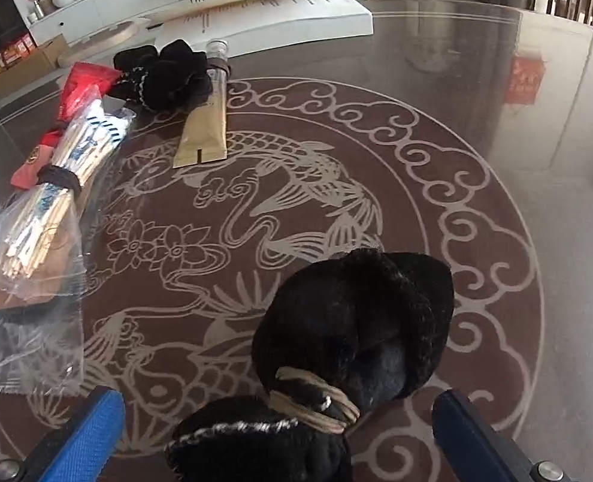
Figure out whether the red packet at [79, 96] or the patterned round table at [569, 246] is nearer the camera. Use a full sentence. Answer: Of the patterned round table at [569, 246] and the red packet at [79, 96], the one in front from the camera's view is the patterned round table.
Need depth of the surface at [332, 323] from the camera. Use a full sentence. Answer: The distance from the camera to the surface at [332, 323] is 9.9 cm.
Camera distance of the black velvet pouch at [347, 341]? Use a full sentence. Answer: The z-distance from the camera to the black velvet pouch at [347, 341] is 9.7 cm.
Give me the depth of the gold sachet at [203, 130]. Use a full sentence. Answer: The distance between the lens and the gold sachet at [203, 130] is 22.3 cm.
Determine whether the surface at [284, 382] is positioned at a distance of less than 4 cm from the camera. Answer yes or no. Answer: no
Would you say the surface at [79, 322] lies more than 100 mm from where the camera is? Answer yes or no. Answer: yes
